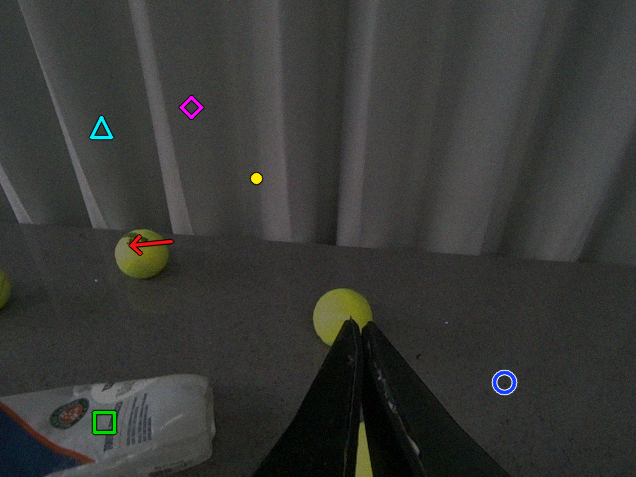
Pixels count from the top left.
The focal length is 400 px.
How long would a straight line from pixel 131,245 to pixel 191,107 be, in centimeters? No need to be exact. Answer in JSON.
{"answer_cm": 21}
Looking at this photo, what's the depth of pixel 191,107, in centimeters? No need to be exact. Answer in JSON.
{"answer_cm": 55}
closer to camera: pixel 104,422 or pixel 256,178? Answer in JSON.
{"answer": "pixel 104,422"}
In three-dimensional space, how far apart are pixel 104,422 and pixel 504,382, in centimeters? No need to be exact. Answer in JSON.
{"answer_cm": 38}
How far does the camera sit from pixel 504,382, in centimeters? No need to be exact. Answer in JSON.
{"answer_cm": 42}
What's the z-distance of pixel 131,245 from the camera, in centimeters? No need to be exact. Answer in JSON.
{"answer_cm": 52}
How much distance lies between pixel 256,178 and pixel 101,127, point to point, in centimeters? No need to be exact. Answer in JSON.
{"answer_cm": 23}
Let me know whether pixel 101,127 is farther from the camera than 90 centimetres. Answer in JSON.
{"answer": false}
